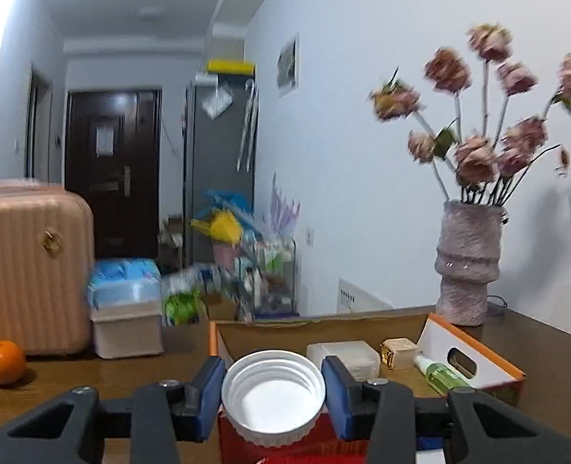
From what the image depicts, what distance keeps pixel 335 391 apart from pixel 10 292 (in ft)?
1.673

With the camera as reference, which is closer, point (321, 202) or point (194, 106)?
point (321, 202)

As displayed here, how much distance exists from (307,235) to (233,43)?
8.080ft

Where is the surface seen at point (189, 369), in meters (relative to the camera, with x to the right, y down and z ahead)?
(-0.130, 0.185, 0.502)

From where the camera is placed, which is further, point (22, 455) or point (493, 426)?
point (493, 426)

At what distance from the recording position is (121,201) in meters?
4.382

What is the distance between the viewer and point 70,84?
3992 mm

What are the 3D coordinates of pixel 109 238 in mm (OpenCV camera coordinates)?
(-2087, 46, 4385)

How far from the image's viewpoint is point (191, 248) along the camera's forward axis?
3.113m

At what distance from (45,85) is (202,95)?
5.979ft

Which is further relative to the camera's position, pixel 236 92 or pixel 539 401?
pixel 236 92

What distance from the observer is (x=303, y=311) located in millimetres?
2113

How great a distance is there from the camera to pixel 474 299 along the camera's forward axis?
27.20 inches

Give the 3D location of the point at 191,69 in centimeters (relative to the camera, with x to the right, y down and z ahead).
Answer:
(-111.1, -197.6, 441.2)

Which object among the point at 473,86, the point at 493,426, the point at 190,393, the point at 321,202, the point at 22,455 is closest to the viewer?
the point at 22,455

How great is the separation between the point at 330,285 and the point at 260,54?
2.076 metres

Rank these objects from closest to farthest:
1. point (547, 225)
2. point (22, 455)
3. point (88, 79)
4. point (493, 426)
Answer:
1. point (22, 455)
2. point (493, 426)
3. point (547, 225)
4. point (88, 79)

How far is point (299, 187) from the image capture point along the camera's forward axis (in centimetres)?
220.9

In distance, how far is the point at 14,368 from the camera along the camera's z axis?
39.4 cm

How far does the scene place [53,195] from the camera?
1.571ft

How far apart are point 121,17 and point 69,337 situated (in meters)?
3.974

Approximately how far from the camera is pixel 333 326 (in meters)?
0.531

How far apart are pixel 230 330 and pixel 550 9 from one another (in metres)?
0.929
